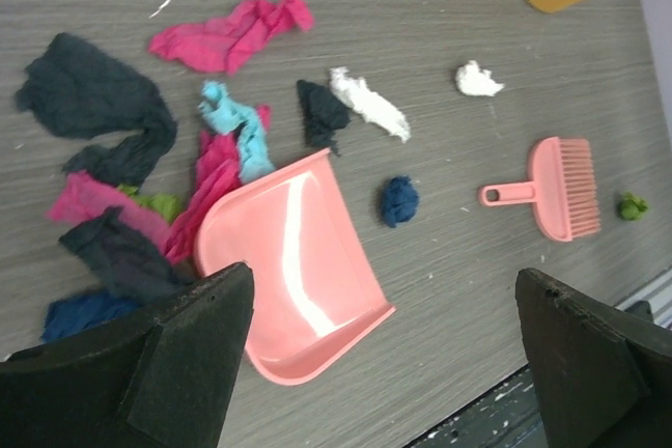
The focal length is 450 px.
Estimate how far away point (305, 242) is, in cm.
34.0
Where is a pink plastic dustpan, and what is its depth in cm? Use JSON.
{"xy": [279, 226], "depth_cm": 32.8}
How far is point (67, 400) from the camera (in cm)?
6.3
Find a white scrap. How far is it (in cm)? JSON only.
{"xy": [356, 95], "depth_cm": 35.9}
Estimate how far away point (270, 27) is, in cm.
32.9
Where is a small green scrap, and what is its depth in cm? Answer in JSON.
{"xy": [634, 204], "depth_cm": 57.0}
